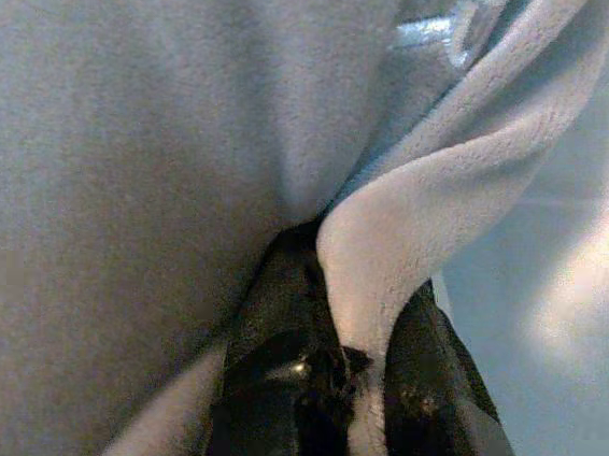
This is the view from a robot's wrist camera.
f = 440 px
Operator: In the actual world, the point at (93, 379) is how far from the point at (201, 60) in centimeters?
Robot: I'd say 4.9 cm.
Operator: I want to know how far the point at (368, 384) is from the point at (193, 142). Use centimeters.
Robot: Estimated: 4.3 cm.
Operator: If I'm looking through this camera, how far away is the point at (392, 244) in centimeters?
Robot: The camera is 6.6 cm from the point at (392, 244).
Operator: Where along the depth axis is the point at (67, 278), counting from the camera in centimeters?
Robot: Close to 6.1 cm.
Operator: Does the point at (93, 379) fall at a range of less than 9 cm from the camera? (yes/no)
Robot: Yes
